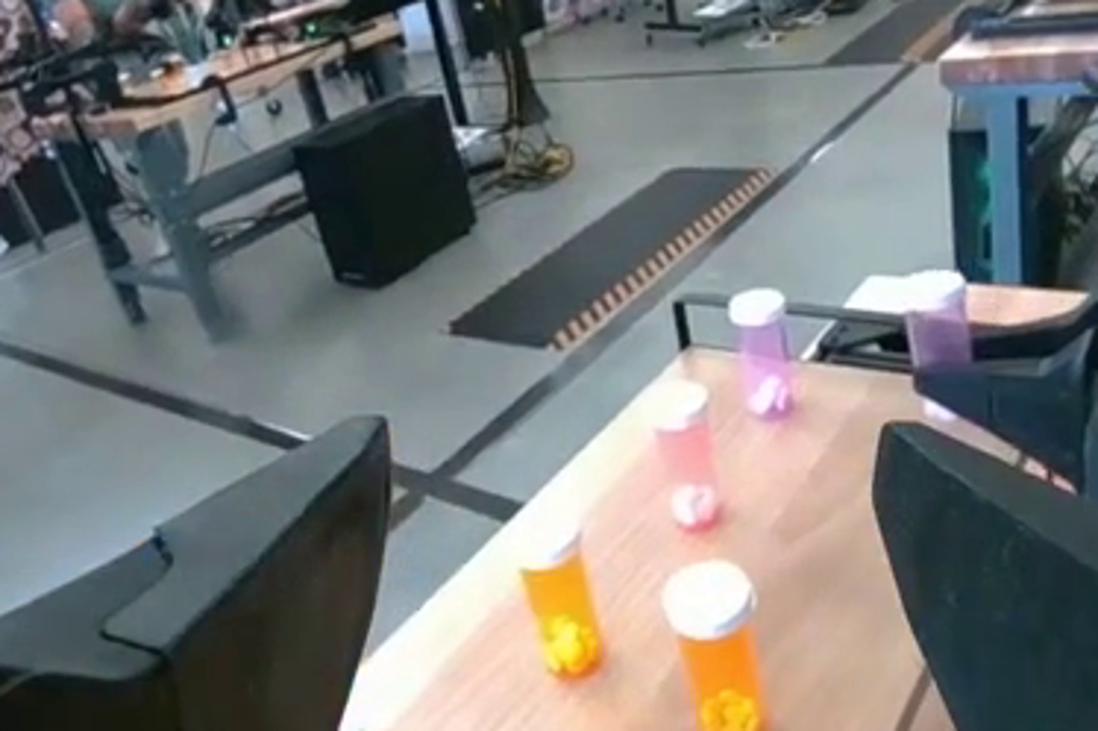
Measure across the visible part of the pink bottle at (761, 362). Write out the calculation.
True span ≈ 6.6 cm
Opposite edges: (755, 292), (766, 418)
Apparent span = √((766 - 755)² + (418 - 292)²) = 126 px
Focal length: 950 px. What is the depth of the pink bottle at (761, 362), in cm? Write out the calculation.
Depth = focal length × true span / apparent span = 950 × 6.6 / 126 = 49.8 cm
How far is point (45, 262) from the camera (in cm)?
472.5
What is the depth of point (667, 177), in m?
3.93
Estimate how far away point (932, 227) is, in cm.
292.5
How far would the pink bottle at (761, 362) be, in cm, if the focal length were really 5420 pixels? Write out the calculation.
Depth = focal length × true span / apparent span = 5420 × 6.6 / 126 = 283.9 cm
